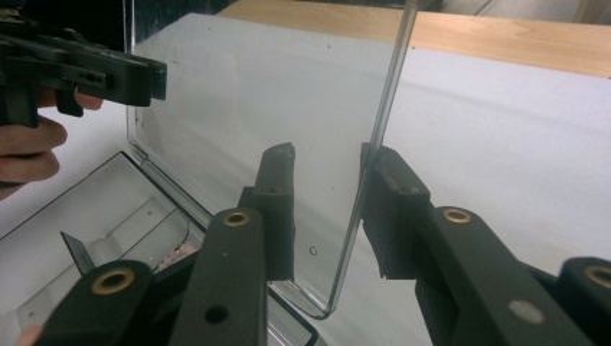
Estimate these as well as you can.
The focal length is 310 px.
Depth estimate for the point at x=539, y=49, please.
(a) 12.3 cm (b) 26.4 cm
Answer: b
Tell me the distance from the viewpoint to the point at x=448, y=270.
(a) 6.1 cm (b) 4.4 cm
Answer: a
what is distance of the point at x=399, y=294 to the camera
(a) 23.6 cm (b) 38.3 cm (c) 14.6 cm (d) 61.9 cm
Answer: c
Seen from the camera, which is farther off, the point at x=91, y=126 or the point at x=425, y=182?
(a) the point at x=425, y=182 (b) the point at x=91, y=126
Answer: b
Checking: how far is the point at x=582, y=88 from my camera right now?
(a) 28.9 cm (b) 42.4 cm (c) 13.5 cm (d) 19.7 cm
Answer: d
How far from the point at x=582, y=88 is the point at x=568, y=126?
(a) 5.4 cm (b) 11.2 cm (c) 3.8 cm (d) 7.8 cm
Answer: c
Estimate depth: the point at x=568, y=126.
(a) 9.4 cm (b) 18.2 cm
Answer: b
